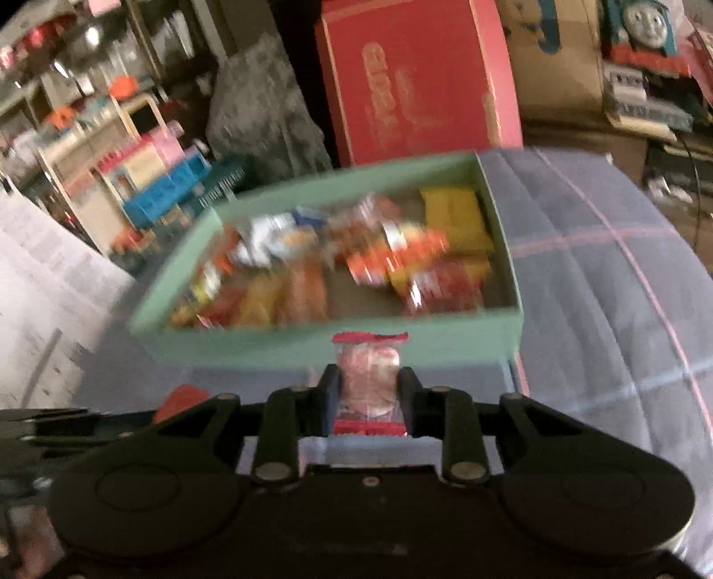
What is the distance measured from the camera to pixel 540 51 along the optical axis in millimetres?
433

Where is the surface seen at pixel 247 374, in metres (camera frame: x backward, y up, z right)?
(-0.288, -0.076, -0.113)

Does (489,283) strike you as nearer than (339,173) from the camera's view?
Yes

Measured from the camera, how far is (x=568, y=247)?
0.288 m

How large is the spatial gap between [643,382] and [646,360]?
0.069 feet

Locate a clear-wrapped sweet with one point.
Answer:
(368, 379)

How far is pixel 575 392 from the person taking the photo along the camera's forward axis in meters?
0.196

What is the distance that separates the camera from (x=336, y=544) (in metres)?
0.039

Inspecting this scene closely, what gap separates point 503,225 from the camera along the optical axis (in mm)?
335

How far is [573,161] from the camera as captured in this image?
1.339ft

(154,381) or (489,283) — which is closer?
(489,283)

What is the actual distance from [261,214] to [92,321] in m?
0.433

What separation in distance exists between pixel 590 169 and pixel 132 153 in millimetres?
1088

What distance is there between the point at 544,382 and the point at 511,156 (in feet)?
1.209

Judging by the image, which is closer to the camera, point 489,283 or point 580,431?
point 580,431

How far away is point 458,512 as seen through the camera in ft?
0.146

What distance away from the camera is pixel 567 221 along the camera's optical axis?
31.3 cm

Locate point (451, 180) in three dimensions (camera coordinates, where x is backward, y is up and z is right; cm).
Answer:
(-37.7, 13.8, 10.0)
